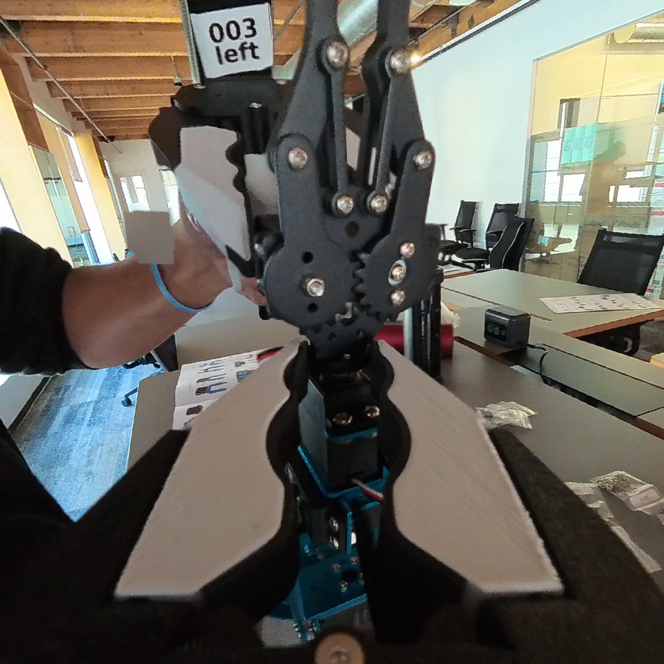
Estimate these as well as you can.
Distance of the spot at pixel 598,565 from the lens? 6 cm
What's the distance to the spot at pixel 538,38 from the camera position? 496 cm
Roughly how much farther back than the spot at pixel 590,595 is the spot at pixel 305,609? 11 cm
Tell me the distance from the viewpoint to the spot at pixel 104,278. 37 cm
What distance separates the spot at pixel 598,565 from the spot at pixel 305,609? 15 cm
Is the spot at pixel 368,93 more than 6 cm from where the picture was taken? Yes or no? Yes
Report the depth value at the spot at pixel 96,329. 37 cm
